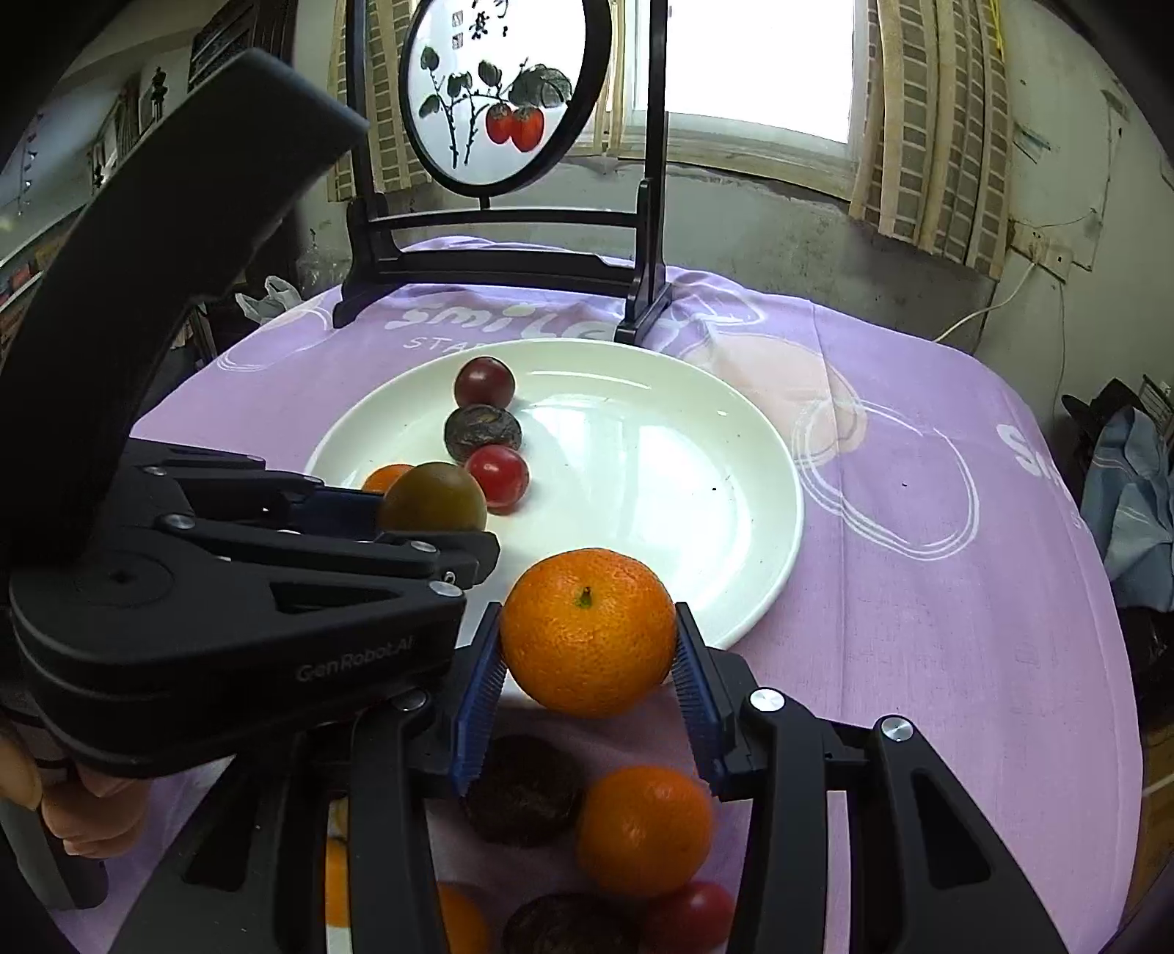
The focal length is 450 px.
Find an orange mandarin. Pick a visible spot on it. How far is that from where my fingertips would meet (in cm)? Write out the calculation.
Where the fingertips would meet: at (593, 624), depth: about 12.9 cm
Orange mandarin: at (587, 630), depth: about 9.3 cm
Forward = object depth - fingertip depth = 9.3 - 12.9 = -3.6 cm
Right of the fingertips: about -0.2 cm
Down from the fingertips: about -0.9 cm
Total distance = sqrt(forward^2 + right^2 + down^2) = sqrt((-3.6)^2 + (-0.2)^2 + (-0.9)^2) = 3.7 cm
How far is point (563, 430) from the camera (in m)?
0.276
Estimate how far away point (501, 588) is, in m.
0.196
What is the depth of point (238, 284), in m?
1.091
